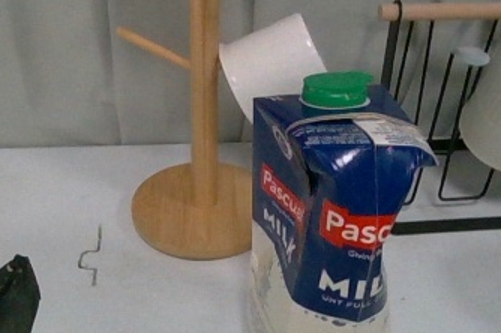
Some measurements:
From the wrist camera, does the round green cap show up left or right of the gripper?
right
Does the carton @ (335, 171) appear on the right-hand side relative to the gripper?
yes
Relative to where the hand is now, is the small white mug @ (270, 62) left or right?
right
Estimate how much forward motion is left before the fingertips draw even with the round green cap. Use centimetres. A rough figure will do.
17 cm
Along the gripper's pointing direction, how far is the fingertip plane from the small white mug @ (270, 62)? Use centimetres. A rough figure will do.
32 cm
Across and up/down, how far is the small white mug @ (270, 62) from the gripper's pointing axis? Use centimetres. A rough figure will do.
right by 3 cm, down by 9 cm
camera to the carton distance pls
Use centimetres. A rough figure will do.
24 cm
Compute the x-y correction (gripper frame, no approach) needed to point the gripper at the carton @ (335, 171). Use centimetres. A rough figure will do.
right by 4 cm, down by 6 cm
